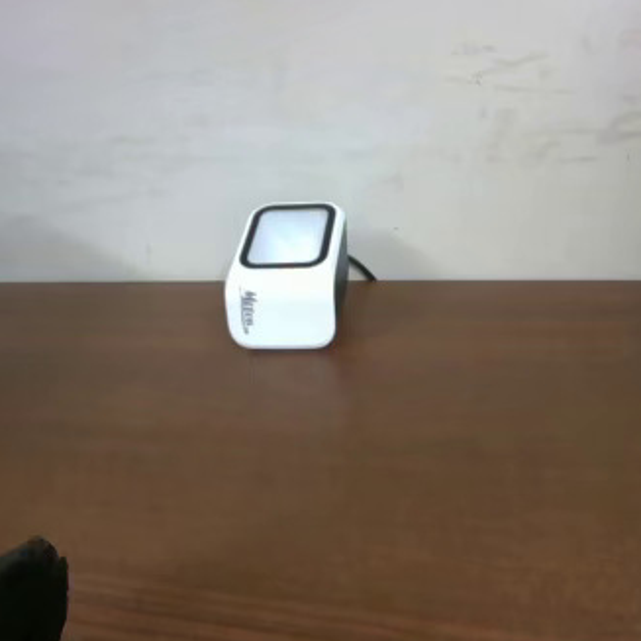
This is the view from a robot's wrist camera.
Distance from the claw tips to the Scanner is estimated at 42 cm.
